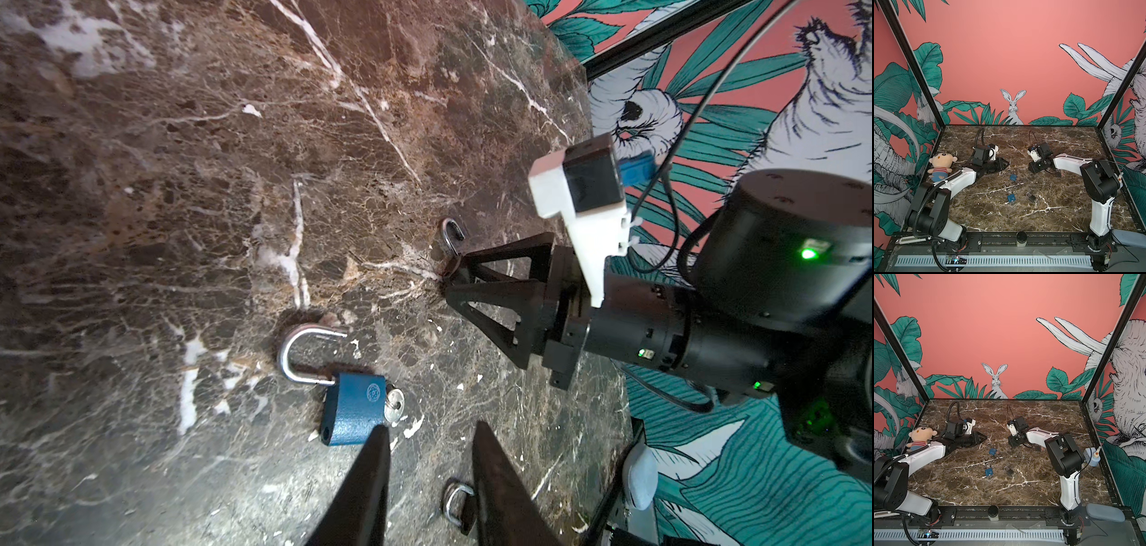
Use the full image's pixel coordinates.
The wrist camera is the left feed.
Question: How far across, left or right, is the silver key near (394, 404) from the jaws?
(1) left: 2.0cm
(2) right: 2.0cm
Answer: (1)

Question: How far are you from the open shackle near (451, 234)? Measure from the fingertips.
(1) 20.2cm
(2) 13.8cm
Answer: (1)

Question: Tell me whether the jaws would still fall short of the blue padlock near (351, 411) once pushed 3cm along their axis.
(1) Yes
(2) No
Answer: (1)

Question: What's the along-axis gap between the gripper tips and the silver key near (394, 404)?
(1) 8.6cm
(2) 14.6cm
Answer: (1)

